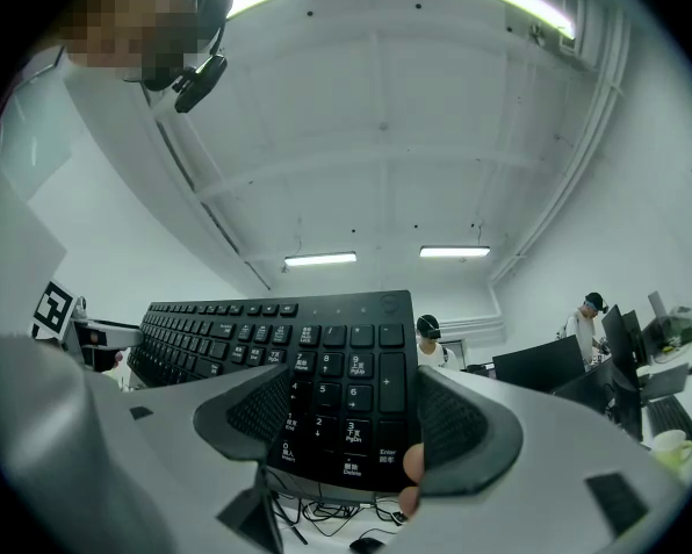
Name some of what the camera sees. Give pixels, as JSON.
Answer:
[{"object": "keyboard", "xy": [326, 357]}]

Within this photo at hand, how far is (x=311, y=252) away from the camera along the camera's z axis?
352.0 cm

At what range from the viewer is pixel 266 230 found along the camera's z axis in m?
3.085

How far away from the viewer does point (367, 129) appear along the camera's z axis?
170.2cm

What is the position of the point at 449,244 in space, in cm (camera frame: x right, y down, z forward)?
(202.3, -64.5, 308.4)

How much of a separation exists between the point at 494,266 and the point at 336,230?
348.6 centimetres

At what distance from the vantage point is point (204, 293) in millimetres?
2378

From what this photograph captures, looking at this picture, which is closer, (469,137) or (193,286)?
(469,137)

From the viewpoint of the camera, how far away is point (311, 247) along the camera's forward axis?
11.232 ft

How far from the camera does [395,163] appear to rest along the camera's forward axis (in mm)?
2028

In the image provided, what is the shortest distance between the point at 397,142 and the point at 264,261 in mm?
3477

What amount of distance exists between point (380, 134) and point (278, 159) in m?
1.348

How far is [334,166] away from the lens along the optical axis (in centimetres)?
212.8

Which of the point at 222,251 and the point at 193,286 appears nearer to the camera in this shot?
the point at 193,286

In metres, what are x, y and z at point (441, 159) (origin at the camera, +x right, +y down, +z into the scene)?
(1.248, -1.560, 1.886)

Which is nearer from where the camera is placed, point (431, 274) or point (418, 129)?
point (418, 129)

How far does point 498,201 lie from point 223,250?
4978 millimetres

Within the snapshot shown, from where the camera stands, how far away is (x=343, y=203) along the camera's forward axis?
2614mm
